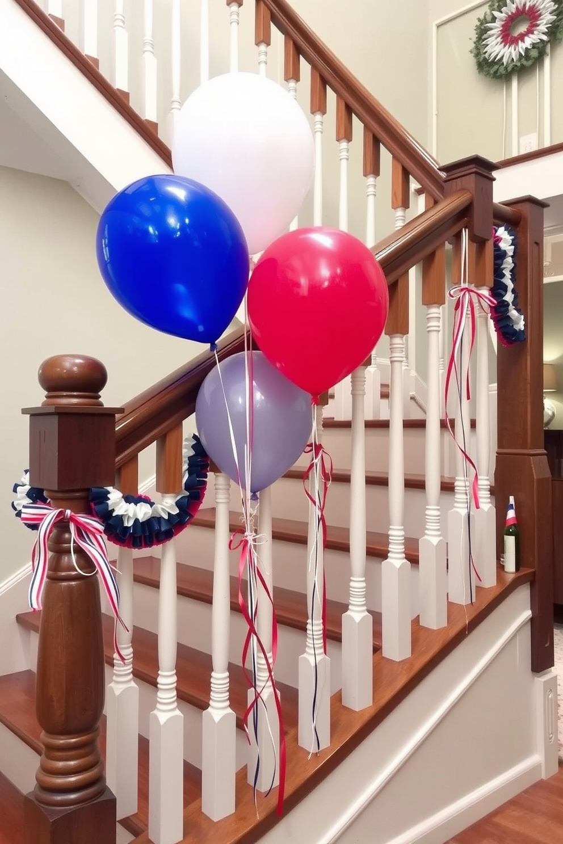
What's the span of the striped ribbon bow at <460, 316> along its longest direction?
Answer:
Roughly 0.53 meters at its longest.
Which would the camera see as farther away: the curled ribbon at <251, 631> or the striped ribbon bow at <460, 316>?
Answer:
Farther: the striped ribbon bow
What depth does the camera see the white balloon at <247, 152> at?
Answer:
The camera is 1.70 meters from the white balloon at <247, 152>.
Would you mind estimating how wide the blue balloon at <174, 257> is?
Answer:
0.29 meters or so.
